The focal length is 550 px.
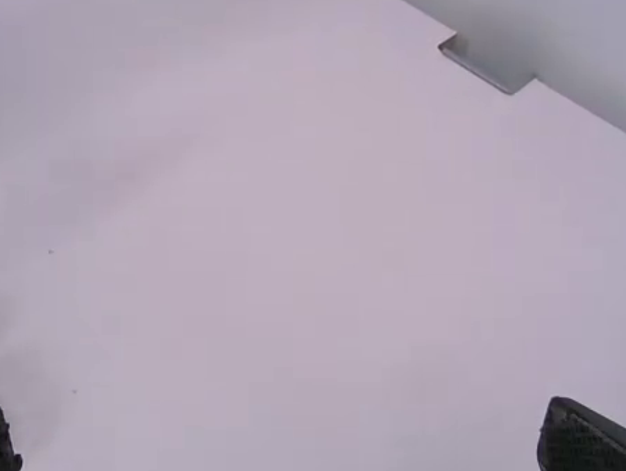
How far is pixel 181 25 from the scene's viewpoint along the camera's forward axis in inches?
15.04

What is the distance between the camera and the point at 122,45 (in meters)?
0.362

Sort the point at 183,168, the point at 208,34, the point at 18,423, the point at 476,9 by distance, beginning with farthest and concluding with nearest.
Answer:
the point at 476,9, the point at 208,34, the point at 183,168, the point at 18,423

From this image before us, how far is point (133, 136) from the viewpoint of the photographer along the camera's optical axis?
0.315 meters

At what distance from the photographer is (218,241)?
0.280 m

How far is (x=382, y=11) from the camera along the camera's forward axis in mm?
418

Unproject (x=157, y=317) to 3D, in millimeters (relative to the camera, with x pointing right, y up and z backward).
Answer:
(-73, -38, -251)

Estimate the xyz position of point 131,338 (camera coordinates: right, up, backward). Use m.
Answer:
(-0.083, -0.047, -0.244)

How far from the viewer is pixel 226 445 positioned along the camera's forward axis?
223 millimetres

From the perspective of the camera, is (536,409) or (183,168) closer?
(536,409)

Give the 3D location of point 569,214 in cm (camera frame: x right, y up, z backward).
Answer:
(14.5, 1.2, -32.0)

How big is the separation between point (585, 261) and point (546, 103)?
0.419 ft

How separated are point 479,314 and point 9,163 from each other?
265 millimetres

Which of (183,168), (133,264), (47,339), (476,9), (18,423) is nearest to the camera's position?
(18,423)

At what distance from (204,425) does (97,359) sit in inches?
2.25

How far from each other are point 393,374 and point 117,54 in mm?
270

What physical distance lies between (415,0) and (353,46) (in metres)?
0.103

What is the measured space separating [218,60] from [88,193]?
0.445 feet

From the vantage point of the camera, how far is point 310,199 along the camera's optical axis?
0.994ft

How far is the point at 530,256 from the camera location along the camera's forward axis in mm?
299

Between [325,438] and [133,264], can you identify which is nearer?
[325,438]

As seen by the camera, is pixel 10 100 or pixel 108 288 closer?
pixel 108 288

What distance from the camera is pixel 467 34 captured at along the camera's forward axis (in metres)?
0.434
